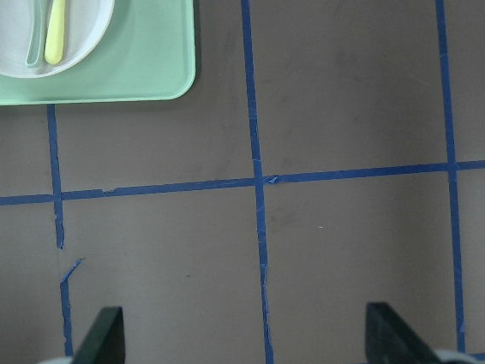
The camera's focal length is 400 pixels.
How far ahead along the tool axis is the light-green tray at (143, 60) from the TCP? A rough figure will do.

34 cm

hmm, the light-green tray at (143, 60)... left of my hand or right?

left

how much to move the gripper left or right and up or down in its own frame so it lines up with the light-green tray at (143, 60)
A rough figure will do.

10 cm left, then 16 cm up

